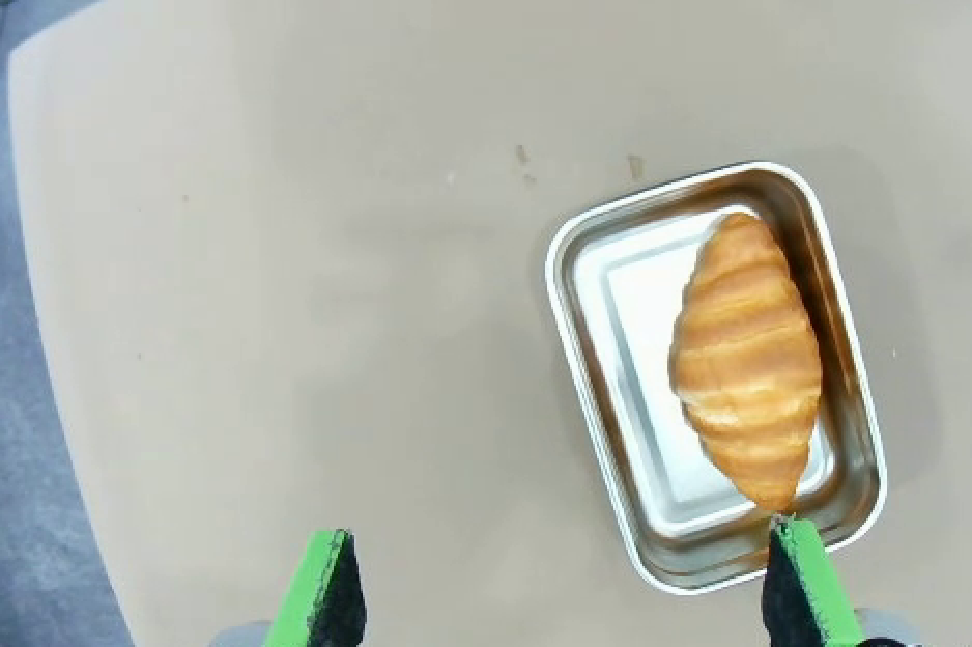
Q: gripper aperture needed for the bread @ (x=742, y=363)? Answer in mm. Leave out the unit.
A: 71
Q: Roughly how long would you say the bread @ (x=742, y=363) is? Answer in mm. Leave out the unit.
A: 116
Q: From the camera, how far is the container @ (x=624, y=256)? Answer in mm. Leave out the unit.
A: 368
